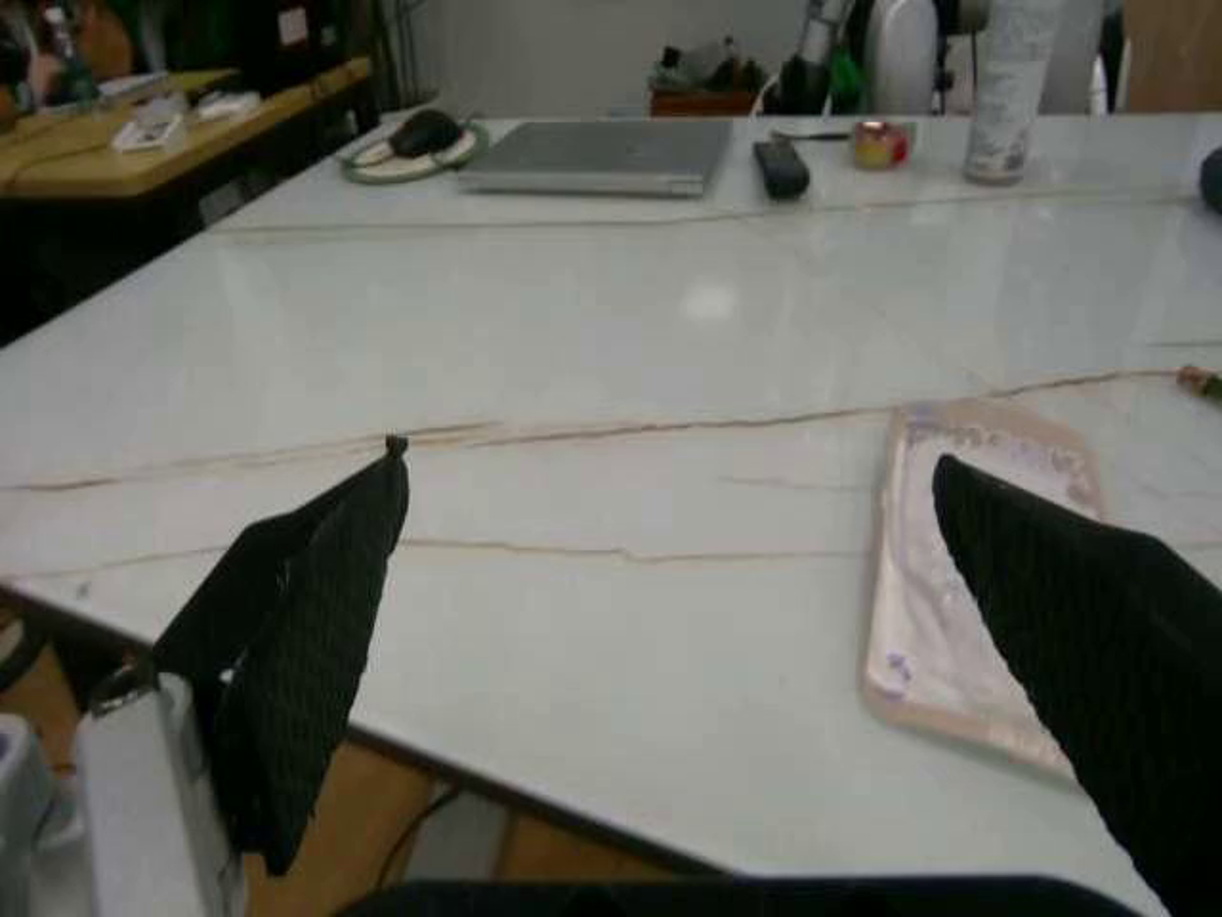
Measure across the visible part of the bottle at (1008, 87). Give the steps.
True span ~ 5.2 cm
Edges: (980, 81), (1039, 95)
Apparent span = sqrt((1039 - 980)**2 + (95 - 81)**2) = 61 px
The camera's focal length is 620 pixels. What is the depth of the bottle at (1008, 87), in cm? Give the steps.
Distance from the camera = focal length * true span / apparent span = 620 * 5.2 / 61 = 52.9 cm
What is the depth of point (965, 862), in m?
0.220
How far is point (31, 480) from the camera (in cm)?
45.4
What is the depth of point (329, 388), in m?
0.490
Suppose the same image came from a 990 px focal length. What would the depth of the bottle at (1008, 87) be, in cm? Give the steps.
Distance from the camera = focal length * true span / apparent span = 990 * 5.2 / 61 = 84.4 cm
